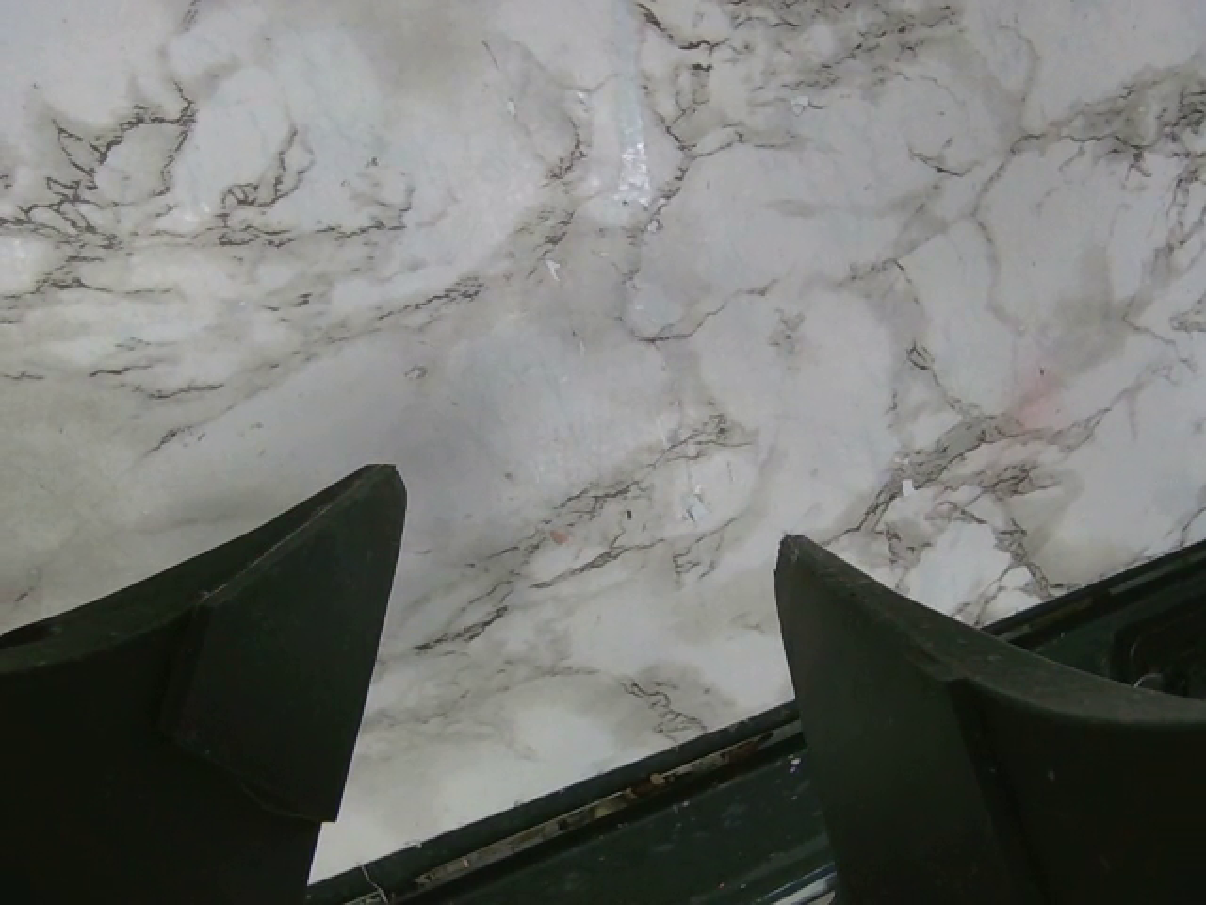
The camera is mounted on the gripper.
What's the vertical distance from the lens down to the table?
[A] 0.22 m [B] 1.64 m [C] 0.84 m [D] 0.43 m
[A]
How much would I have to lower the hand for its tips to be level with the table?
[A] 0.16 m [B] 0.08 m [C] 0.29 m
[B]
